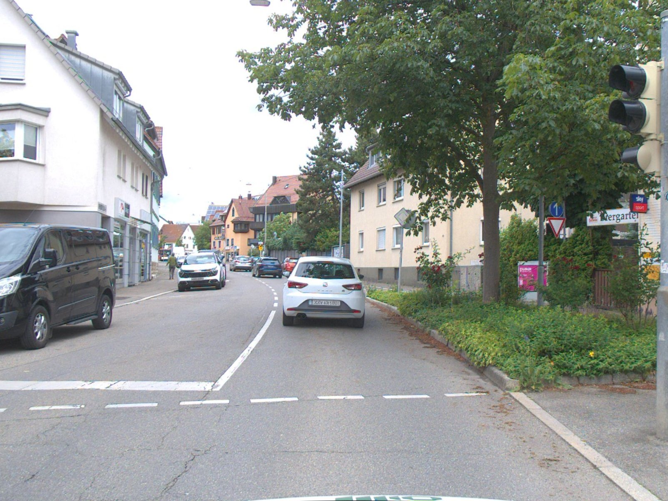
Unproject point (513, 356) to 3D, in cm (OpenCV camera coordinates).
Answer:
(218, 122, 810)

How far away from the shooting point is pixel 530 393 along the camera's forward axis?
717 cm

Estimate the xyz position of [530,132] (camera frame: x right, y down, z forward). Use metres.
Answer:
(2.88, -1.65, 9.78)

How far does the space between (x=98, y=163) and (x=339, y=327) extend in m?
14.5

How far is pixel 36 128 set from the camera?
24431mm

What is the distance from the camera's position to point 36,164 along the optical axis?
24.3 metres

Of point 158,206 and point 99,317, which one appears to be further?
point 158,206

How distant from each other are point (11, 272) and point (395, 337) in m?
6.56

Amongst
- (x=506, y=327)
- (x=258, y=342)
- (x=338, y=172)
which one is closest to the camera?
(x=506, y=327)

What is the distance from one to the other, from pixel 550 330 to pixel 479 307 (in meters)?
5.52

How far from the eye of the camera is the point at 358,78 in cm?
1136

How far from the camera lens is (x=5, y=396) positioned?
706 centimetres

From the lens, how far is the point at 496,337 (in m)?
8.90

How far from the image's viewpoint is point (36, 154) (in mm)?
24527

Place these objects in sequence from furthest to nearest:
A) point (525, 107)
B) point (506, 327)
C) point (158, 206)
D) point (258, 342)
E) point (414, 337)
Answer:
point (158, 206), point (414, 337), point (258, 342), point (525, 107), point (506, 327)

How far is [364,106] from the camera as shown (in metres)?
14.3

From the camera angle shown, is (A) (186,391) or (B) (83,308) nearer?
(A) (186,391)

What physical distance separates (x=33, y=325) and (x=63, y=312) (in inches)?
36.6

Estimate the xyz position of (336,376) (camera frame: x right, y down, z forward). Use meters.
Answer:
(0.04, 1.46, 8.19)

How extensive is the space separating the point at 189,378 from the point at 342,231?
163ft

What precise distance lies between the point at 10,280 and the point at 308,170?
48.9 m

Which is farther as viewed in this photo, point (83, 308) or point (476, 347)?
point (83, 308)

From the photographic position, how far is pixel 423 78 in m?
11.2
